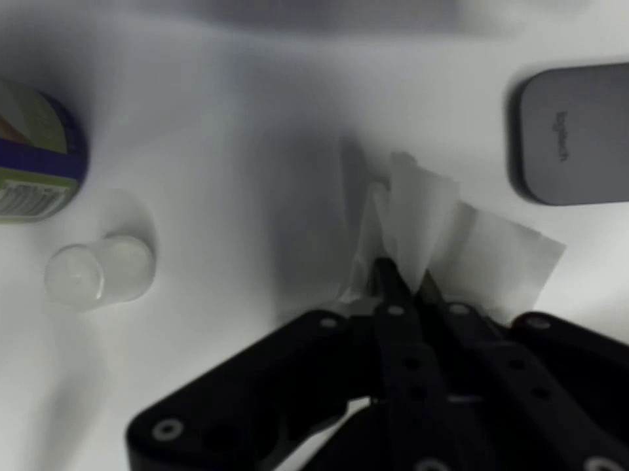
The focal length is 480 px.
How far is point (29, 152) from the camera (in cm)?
14.8
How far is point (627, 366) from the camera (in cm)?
10.3
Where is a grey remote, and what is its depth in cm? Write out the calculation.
Position in the image: (619, 123)
Edges: (617, 64), (626, 200)
Size in the image = √((626 − 617)² + (200 − 64)²) = 136 px
Actual size ≈ 4.6 cm
Distance from the camera = focal length × actual size / size in the image = 480 × 4.6 / 136 = 16.2 cm
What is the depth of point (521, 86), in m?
0.169
